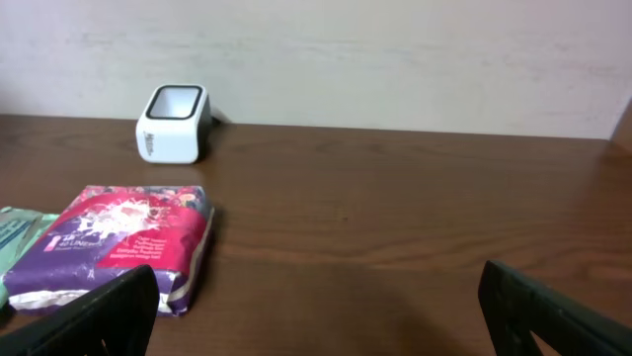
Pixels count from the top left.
the teal packet horizontal side vs hand ... left
depth of the teal packet (m) ... 0.31
